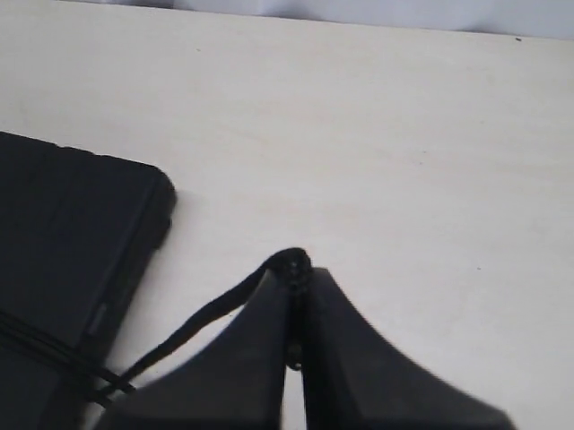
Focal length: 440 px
**Question:** Depth reading at pixel (230, 273)? In m, please.
**Answer:** Approximately 0.419 meters

**Question:** Estimate the camera's range to pixel (133, 167). In m, please.
**Answer:** Approximately 0.393 meters

**Question:** Depth reading at pixel (103, 19)? In m, please.
**Answer:** Approximately 0.549 meters

**Question:** Depth to pixel (126, 156), please. In m, please.
**Answer:** Approximately 0.472 meters

**Question:** What's the camera's distance to pixel (235, 246)? In m, please.
**Answer:** Approximately 0.429 meters

